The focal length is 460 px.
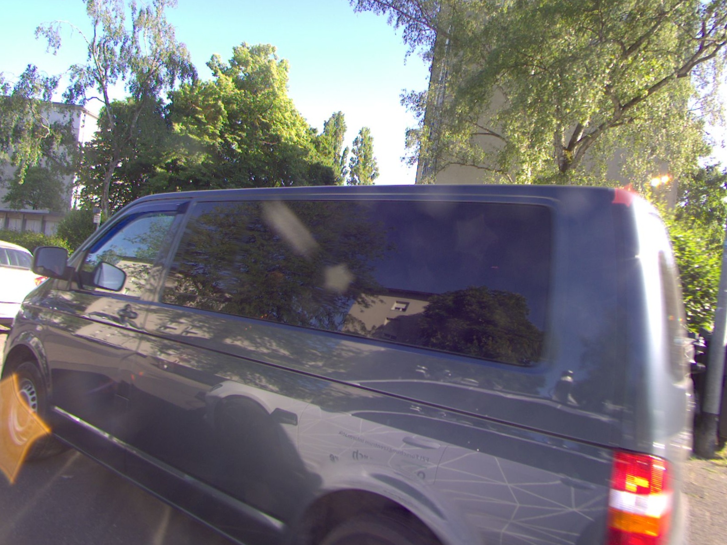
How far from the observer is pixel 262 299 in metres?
2.74

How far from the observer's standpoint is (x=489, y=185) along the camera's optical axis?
1740 mm

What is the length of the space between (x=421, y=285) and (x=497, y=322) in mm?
372

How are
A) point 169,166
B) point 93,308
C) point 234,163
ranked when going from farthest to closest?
point 169,166, point 234,163, point 93,308

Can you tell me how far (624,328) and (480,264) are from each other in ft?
1.79

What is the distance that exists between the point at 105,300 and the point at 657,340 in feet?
9.36

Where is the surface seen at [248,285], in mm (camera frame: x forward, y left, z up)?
(2636, 650, -71)

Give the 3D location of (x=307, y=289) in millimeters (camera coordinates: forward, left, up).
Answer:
(2155, 258, -79)

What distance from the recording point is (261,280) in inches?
104

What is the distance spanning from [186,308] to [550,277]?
1.79 m

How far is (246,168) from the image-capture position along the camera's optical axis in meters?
36.4

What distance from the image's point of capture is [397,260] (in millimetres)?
1826

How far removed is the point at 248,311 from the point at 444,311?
53.5 inches

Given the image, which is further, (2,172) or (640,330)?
(2,172)

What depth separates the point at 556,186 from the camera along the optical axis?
1547mm

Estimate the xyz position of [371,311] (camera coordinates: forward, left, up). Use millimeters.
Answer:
(1834, -34, -153)

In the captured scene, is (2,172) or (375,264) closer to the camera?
(375,264)

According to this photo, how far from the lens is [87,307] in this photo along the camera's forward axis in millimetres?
3004

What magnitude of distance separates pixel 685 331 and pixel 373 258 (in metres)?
1.20

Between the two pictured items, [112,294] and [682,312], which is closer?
[682,312]

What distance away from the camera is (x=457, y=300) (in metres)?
1.61

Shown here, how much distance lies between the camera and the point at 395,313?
5.81 ft

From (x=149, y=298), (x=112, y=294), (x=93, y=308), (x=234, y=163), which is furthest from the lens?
(x=234, y=163)
